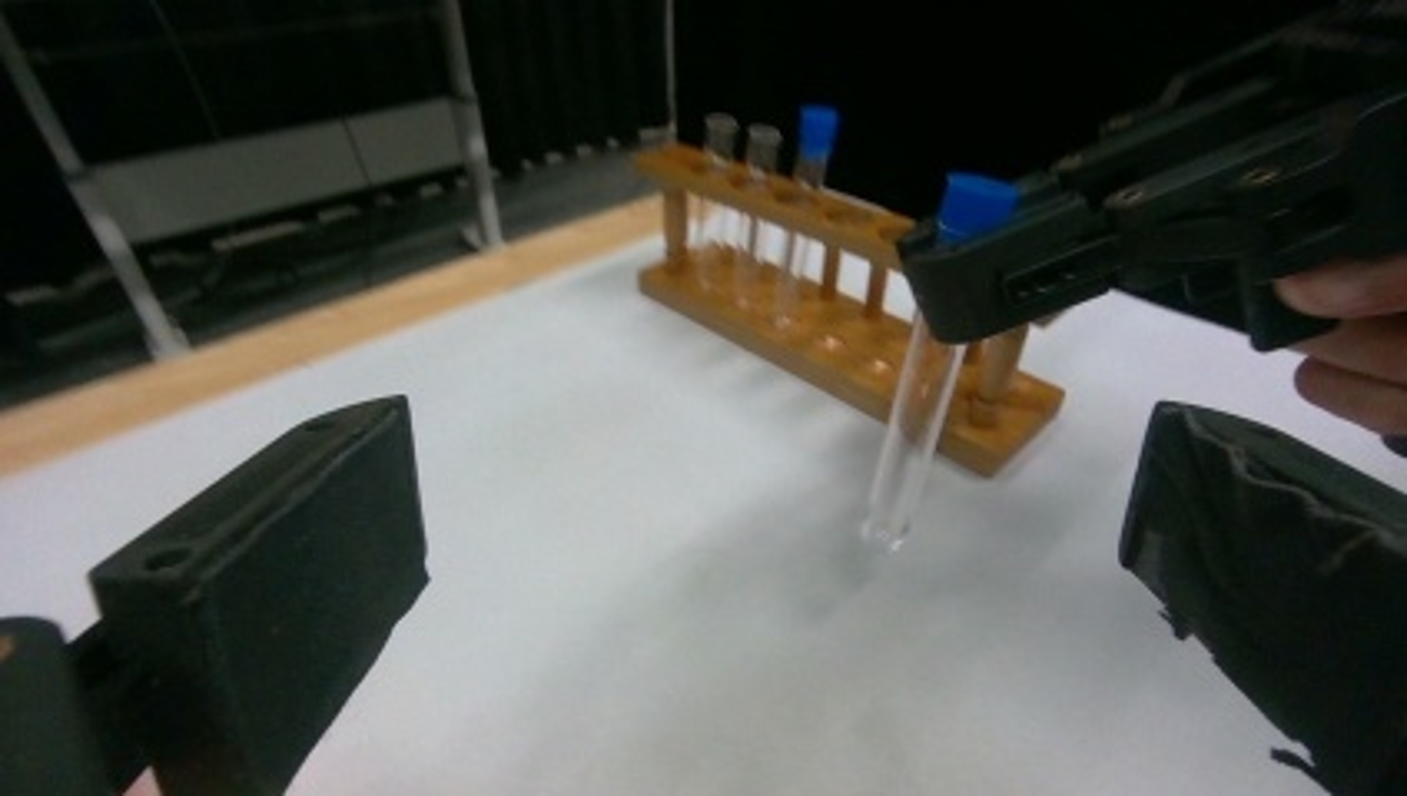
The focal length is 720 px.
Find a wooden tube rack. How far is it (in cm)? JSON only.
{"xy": [841, 339], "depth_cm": 38.1}
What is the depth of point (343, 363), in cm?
38.8
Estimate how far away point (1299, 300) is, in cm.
14.4
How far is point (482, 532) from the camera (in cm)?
29.2
